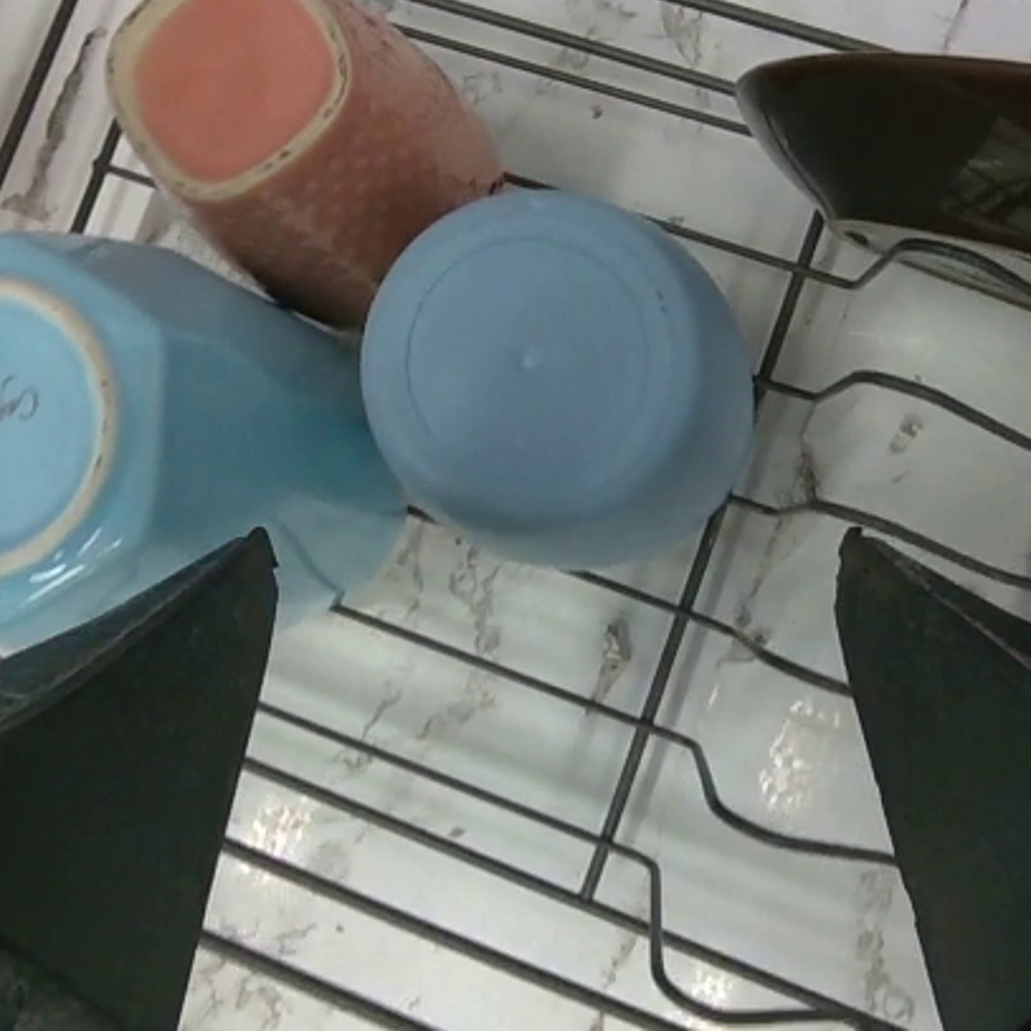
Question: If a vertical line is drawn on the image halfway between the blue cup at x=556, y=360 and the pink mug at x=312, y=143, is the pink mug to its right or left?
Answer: left

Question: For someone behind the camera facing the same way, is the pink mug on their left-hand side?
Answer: yes

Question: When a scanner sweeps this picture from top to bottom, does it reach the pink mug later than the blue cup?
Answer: no

